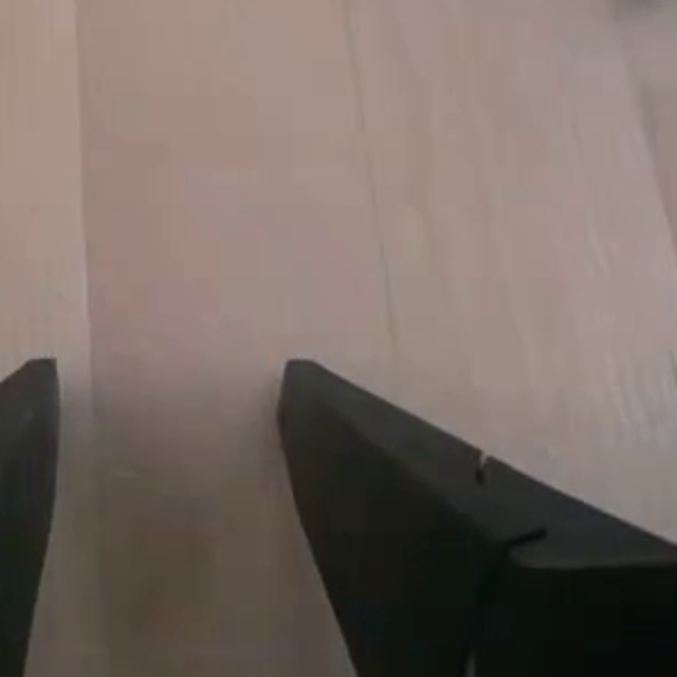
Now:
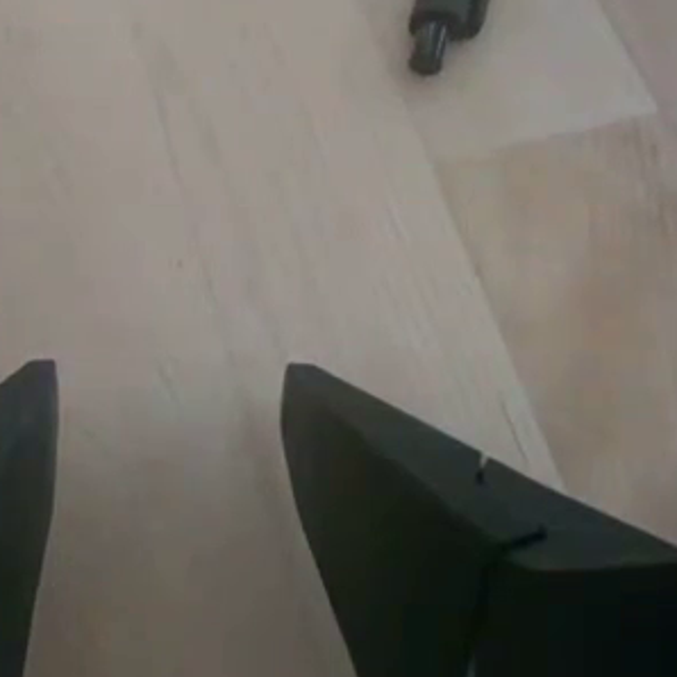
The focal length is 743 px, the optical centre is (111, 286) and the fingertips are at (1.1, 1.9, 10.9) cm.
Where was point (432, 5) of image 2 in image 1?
out of view
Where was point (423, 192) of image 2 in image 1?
[621, 116]
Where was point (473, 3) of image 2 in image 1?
out of view
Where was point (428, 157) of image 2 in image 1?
[632, 82]
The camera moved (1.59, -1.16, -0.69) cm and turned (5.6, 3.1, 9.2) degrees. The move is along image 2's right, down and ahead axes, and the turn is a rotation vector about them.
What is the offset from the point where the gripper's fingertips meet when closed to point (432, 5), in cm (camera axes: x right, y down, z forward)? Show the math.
Match in image 1: out of view, so can't triangulate
Estimated depth ≈ 14.0 cm
Right of the camera = (x − centre x) × depth / focal length = (432 − 111) × 14.0 / 743 = 6.0 cm
Down from the camera = (y − centre y) × depth / focal length = (5 − 286) × 14.0 / 743 = -5.3 cm
From the fingertips = (right, down, depth) − fingertips = (6.0, -5.3, 14.0) − (1.1, 1.9, 10.9) = (4.9, -7.2, 3.1) cm
Between the fingers? no
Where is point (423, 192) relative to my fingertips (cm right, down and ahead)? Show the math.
Match in image 1: (621, 116)
Lens distortion: small
Corrected for the turn = (621, 116) rotated by (-5.6, -3.1, -9.2) degrees = (528, 124)
Disparity in x = 528 − 423 = 105 px
Pixels from centre = 528 − 111 = 417 px
Depth = (focal length × move right − pixels from centre × move ahead) / disparity = (743 × 1.59 − 417 × (-0.69)) / 105 = (1181.37 − (-287.73)) / 105 = 1469.1 / 105 = 14.0 cm
Right of the camera = (x − centre x) × depth / focal length = (423 − 111) × 14.0 / 743 = 5.9 cm
Down from the camera = (y − centre y) × depth / focal length = (192 − 286) × 14.0 / 743 = -1.8 cm
From the fingertips = (right, down, depth) − fingertips = (5.9, -1.8, 14.0) − (1.1, 1.9, 10.9) = (4.8, -3.7, 3.1) cm
Between the fingers? no
